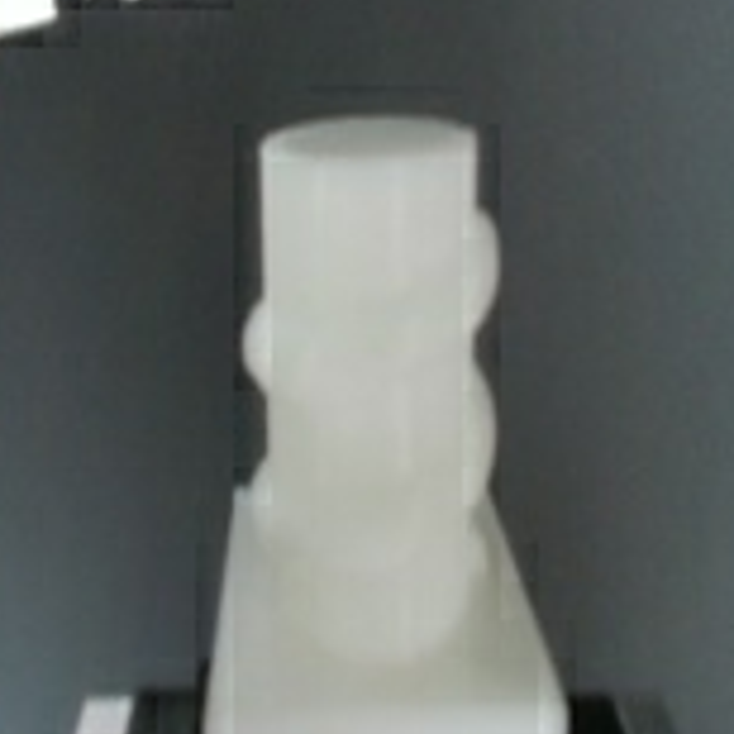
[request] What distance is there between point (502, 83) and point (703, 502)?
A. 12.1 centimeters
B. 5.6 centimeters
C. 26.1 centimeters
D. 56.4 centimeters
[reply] B
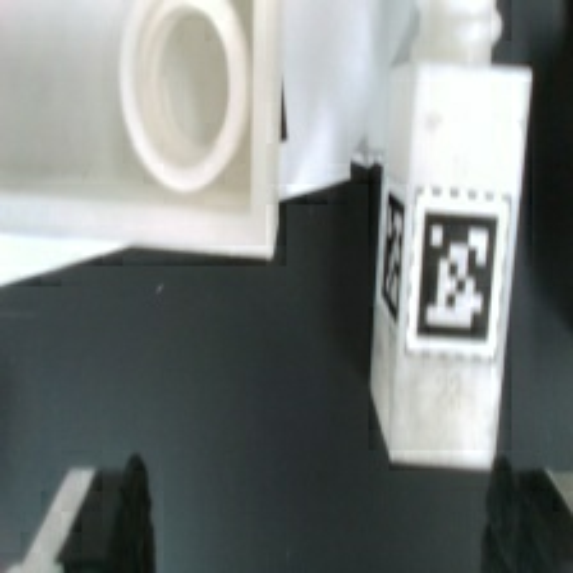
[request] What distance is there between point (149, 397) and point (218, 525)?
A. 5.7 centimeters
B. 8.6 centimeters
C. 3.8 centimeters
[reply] C
